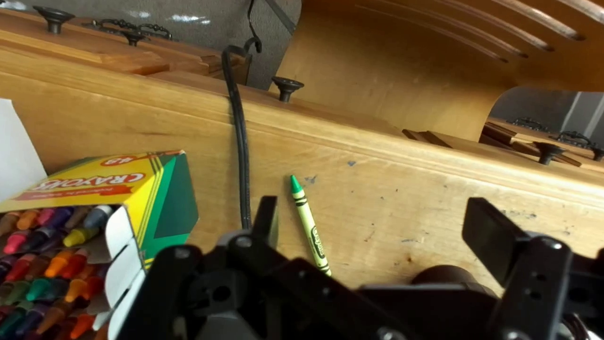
Q1. How far would I have to move to get from the spot at (569,57) to the spot at (491,45) in a straight line in metres? Reply in plain English.
A1. ~0.081 m

Q2. How far would I have to move to get from the spot at (240,253) to the spot at (223,143) in a straight line in metres? Reply in plain English.
A2. ~0.143 m

Q3. How far would I have to move to get from the spot at (549,246) to the spot at (562,264) in a straight line in metres? Reply in plain English.
A3. ~0.014 m

Q4. Say which is more distant from the camera: the spot at (223,143) or the spot at (240,253). Reply in plain English.
A4. The more distant is the spot at (223,143).

Q5. Of the spot at (562,264) and the spot at (491,45), which one is farther from the camera? Reply in plain English.
A5. The spot at (491,45), by depth.

